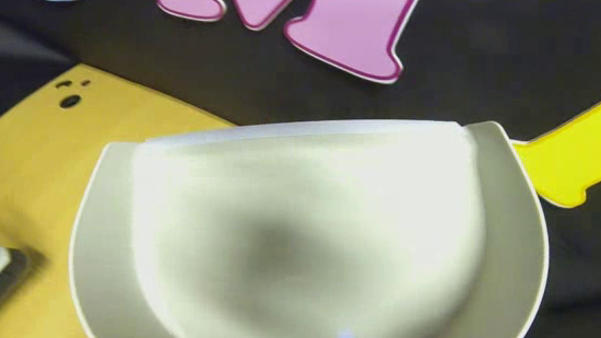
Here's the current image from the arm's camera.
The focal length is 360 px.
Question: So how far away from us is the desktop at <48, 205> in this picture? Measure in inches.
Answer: 18.8

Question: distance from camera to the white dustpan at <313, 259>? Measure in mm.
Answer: 155

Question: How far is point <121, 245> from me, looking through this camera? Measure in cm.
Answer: 15.3

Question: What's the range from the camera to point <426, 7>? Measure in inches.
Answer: 11.2

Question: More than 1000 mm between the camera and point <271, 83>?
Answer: No.

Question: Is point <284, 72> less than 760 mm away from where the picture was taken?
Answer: Yes.

